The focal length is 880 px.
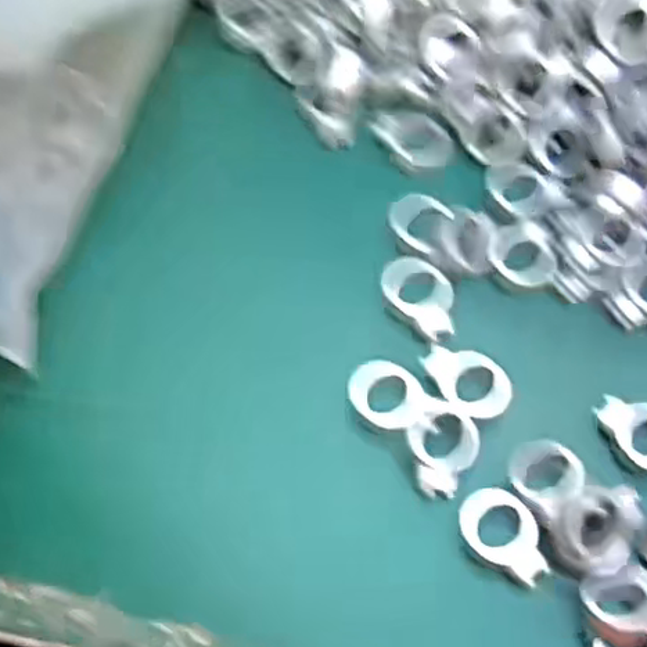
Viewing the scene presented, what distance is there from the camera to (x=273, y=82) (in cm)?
42.2

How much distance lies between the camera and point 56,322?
364 millimetres

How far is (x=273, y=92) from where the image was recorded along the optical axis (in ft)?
1.378

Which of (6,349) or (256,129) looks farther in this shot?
(256,129)

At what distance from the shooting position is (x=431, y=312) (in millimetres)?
360

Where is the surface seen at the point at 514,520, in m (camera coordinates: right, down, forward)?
(0.071, 0.073, 0.317)

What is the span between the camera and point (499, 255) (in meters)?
0.373

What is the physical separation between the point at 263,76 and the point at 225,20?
1.39 inches

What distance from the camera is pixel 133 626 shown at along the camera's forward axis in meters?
0.304

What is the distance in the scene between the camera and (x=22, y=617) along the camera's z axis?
12.34 inches

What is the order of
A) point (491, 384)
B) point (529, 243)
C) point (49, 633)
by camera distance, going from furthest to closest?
point (529, 243) > point (491, 384) > point (49, 633)

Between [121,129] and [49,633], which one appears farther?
[121,129]

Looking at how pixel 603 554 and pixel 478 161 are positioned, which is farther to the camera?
pixel 478 161

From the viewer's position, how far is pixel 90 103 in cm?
40.1

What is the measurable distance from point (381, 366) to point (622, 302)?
0.107 m

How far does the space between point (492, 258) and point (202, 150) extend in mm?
139

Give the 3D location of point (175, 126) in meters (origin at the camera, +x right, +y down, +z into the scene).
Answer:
(-0.066, -0.087, 0.410)

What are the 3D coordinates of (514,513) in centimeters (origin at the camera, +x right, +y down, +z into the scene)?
(7.1, 7.1, 31.8)

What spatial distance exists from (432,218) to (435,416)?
88 mm

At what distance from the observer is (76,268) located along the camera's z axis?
1.223 feet

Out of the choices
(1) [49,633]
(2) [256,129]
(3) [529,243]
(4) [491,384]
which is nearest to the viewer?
(1) [49,633]

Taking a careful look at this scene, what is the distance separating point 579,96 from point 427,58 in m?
0.072

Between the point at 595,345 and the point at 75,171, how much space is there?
23.0 cm
